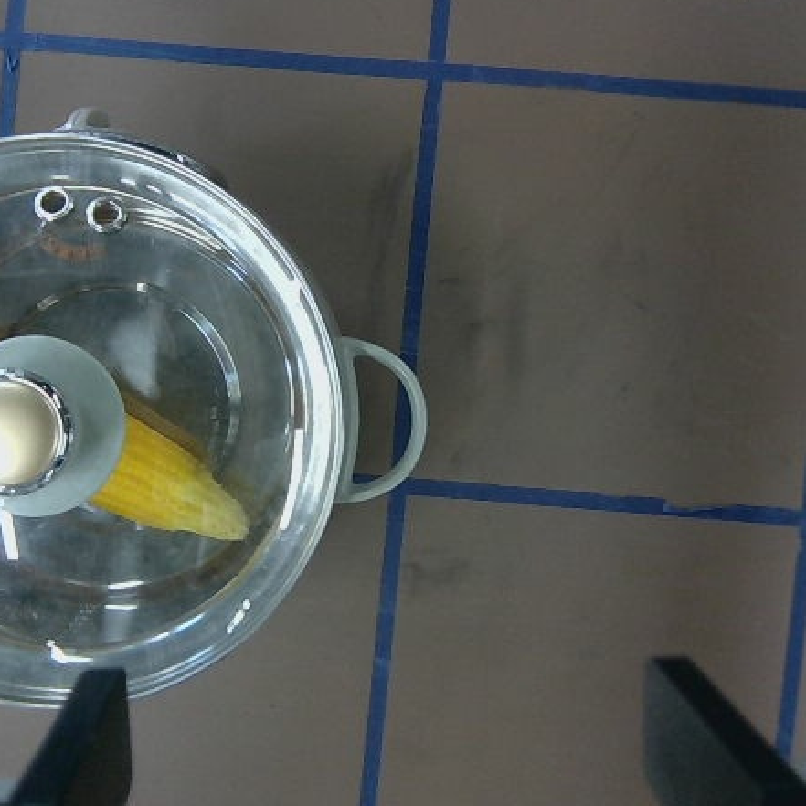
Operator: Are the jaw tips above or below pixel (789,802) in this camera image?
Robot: Above
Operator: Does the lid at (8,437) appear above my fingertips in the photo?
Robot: Yes
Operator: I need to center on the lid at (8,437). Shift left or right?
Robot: Left
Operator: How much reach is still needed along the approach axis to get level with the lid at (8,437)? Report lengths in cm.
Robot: 13.4 cm
